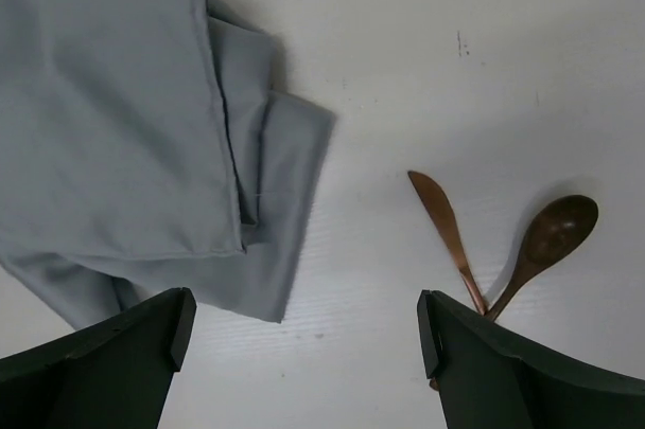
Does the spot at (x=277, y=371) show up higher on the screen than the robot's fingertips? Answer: no
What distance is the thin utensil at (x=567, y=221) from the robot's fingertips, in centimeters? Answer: 18.1 cm
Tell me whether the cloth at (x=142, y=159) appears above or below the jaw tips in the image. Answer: above
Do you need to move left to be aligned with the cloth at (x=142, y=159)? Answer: yes
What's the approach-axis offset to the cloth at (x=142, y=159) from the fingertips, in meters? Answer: 0.126 m
